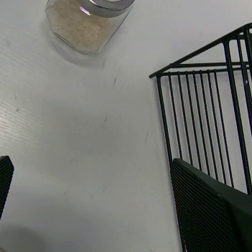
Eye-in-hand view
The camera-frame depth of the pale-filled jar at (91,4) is 265 mm.
